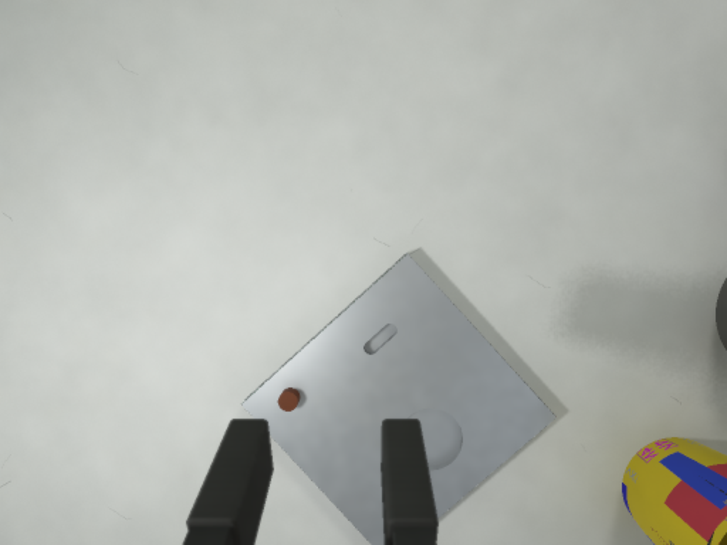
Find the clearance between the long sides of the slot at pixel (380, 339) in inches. 0.3
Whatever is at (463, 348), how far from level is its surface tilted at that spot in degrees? 0
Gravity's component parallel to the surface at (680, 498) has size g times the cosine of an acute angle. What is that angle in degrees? 3
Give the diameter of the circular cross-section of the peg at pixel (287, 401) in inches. 0.5
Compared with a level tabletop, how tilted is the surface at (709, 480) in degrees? 88
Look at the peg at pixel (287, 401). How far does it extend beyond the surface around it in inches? 0.3
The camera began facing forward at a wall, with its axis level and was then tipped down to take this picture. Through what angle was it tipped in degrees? 87
